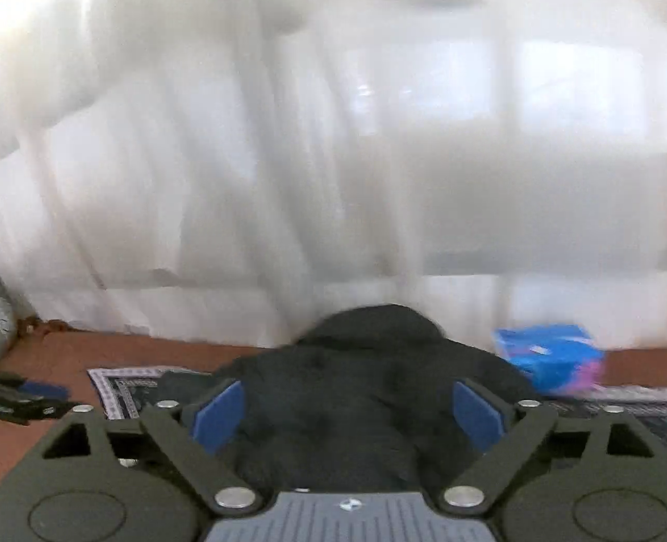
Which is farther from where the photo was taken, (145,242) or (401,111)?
(145,242)

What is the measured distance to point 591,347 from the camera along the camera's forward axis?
404 millimetres

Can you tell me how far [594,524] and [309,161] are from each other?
474 mm

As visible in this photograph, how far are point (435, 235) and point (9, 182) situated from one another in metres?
0.86

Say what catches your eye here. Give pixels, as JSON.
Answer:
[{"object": "black garment", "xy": [361, 395]}]

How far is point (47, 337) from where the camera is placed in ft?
2.70

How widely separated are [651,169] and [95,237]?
0.88m

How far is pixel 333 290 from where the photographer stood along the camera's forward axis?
558 millimetres

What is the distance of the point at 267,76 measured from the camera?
437 millimetres

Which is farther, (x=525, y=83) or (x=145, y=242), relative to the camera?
(x=145, y=242)

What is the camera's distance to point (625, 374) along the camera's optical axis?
413mm

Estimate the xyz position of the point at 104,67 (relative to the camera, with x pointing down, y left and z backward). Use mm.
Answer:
(-316, 348, -472)

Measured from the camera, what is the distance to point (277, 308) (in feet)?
1.99

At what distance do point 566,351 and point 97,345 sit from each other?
0.89 metres

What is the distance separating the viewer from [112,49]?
1.492ft

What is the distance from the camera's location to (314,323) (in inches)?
23.59

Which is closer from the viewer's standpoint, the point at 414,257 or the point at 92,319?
the point at 414,257

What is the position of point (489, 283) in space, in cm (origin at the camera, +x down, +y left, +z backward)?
(1.4, -19.8, -47.4)
